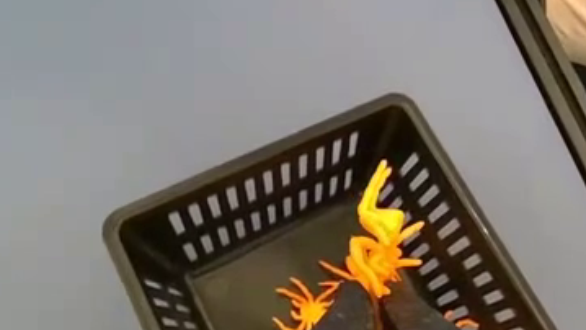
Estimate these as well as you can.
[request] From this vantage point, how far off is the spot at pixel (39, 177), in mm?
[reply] 222 mm
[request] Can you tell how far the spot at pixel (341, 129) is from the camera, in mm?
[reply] 181 mm
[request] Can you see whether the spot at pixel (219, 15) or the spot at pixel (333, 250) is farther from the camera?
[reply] the spot at pixel (219, 15)
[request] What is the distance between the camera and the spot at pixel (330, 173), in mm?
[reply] 199 mm
